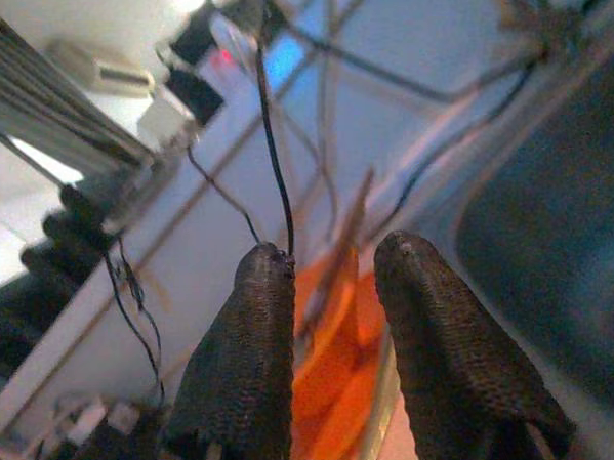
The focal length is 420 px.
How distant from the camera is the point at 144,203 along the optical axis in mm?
487

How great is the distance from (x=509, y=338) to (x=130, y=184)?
1.509 ft

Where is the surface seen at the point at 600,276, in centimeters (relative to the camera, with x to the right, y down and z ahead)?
(28.4, 4.5, 40.0)

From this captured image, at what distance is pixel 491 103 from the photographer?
46.1cm

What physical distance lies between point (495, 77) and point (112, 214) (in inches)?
17.92

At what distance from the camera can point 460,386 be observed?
0.200 feet

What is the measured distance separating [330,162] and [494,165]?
18.1 centimetres

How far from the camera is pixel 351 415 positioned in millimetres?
295

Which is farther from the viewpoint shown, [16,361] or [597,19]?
[16,361]

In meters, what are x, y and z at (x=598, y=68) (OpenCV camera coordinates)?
(0.266, -0.148, 0.376)

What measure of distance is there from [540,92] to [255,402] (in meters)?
0.464

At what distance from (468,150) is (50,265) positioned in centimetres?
59.3

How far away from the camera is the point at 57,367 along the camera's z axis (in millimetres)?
604

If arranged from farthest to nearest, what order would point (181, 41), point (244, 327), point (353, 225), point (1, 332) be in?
point (1, 332), point (181, 41), point (353, 225), point (244, 327)

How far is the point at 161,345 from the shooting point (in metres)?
0.582

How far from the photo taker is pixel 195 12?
50.3cm

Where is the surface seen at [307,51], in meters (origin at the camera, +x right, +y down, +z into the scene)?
(0.000, -0.190, 0.443)

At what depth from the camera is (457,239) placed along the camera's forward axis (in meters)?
0.371

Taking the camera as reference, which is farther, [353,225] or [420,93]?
[420,93]

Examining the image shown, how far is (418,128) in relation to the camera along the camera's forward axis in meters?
0.486

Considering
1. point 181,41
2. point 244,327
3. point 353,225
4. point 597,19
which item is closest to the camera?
point 244,327

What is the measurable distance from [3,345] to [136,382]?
0.226 m

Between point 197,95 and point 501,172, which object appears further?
point 197,95
